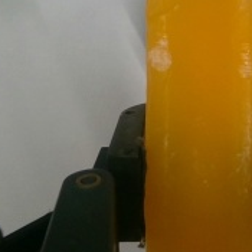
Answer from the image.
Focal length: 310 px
| depth offset the spot at pixel (x=140, y=92) relative to the spot at pixel (x=124, y=215) | 159 mm. |
| depth offset the spot at pixel (x=14, y=35) relative to the spot at pixel (x=193, y=179) | 181 mm. |
| depth offset the spot at pixel (x=33, y=128) relative to the block at (x=202, y=120) | 166 mm. |
| depth of the spot at pixel (x=102, y=182) | 72 mm. |
| the spot at pixel (x=245, y=78) distance from viewpoint | 75 mm. |
